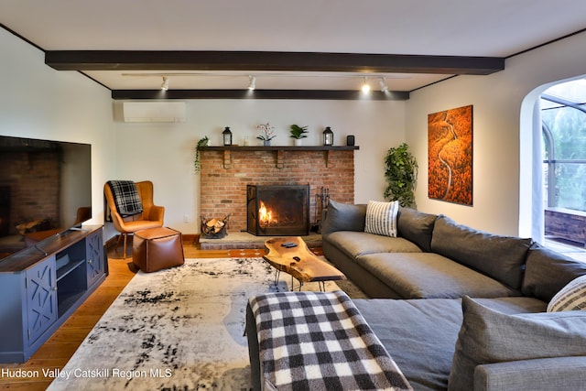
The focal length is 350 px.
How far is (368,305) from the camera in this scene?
193 cm

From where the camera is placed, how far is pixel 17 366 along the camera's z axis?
2.15 meters

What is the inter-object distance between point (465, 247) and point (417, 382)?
5.73 feet

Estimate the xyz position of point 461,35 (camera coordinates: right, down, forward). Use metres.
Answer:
(1.48, -1.41, 3.05)

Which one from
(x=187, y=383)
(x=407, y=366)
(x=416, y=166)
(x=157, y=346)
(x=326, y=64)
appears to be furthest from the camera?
(x=416, y=166)

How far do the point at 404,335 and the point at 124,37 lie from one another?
3.17 m

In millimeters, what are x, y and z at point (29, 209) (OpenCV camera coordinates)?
(-1906, 99, 2514)

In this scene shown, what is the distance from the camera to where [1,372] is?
2090 millimetres

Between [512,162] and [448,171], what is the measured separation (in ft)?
3.42

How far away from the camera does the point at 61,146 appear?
296 centimetres

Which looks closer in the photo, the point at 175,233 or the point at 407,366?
the point at 407,366

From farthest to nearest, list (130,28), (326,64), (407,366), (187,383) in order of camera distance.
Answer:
(326,64) → (130,28) → (187,383) → (407,366)

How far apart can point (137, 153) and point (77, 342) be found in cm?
354

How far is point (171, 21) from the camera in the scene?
270cm

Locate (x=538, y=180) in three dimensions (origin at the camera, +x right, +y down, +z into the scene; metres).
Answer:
(2.74, -0.16, 3.86)

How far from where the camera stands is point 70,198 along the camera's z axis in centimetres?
312

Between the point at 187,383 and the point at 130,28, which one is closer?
the point at 187,383

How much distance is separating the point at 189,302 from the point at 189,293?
22 centimetres

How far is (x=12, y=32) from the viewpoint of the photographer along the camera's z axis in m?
2.88

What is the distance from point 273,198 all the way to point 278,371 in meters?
4.36

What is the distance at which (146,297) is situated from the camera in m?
3.14

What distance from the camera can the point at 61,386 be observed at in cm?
190
